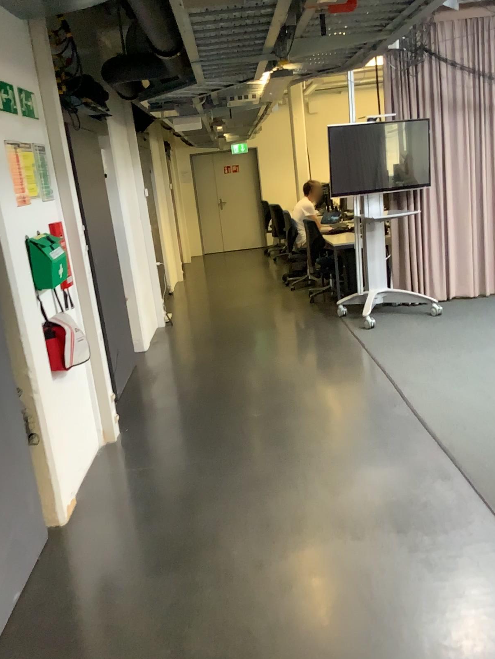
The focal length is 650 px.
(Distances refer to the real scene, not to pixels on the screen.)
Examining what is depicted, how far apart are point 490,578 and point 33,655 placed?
1.69m

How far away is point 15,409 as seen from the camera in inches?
108

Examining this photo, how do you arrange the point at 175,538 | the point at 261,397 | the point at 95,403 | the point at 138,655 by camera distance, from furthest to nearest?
1. the point at 261,397
2. the point at 95,403
3. the point at 175,538
4. the point at 138,655

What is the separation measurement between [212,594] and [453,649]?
0.91 meters

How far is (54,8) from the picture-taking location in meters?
3.35

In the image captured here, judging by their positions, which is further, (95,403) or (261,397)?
(261,397)

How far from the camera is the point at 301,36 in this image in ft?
9.46

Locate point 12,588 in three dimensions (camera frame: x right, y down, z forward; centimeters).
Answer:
(-94, 103, 260)

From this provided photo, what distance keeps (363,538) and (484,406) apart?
1648 mm

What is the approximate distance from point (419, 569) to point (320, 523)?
0.54 metres

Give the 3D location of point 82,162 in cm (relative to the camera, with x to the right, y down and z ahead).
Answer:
(-114, -116, 456)

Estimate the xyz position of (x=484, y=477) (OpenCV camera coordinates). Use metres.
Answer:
(1.16, 0.72, 3.17)

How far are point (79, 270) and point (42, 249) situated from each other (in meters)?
0.48

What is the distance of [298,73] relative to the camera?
3.93 m

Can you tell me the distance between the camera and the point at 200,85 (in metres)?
3.93

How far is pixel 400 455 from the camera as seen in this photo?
3.54m

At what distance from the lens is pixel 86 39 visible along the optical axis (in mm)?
3771

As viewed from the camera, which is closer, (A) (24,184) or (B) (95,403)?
(A) (24,184)

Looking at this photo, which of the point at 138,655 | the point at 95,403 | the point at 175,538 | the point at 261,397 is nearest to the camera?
the point at 138,655

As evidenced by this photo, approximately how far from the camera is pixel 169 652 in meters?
2.24

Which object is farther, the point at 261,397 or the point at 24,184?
the point at 261,397

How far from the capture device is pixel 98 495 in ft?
11.4

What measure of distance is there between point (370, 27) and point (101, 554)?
2.63 m
